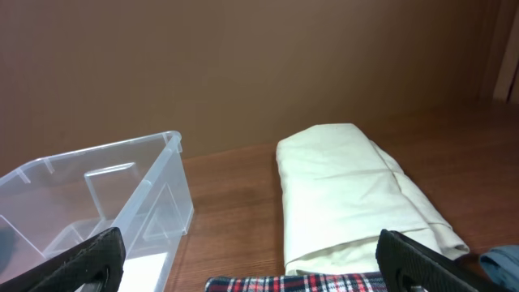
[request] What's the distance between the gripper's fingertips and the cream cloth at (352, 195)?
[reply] 26.9 centimetres
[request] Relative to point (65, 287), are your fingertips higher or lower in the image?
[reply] higher
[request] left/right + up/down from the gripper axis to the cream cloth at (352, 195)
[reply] right 11.9 centimetres; down 12.6 centimetres
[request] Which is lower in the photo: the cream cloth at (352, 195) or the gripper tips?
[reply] the gripper tips
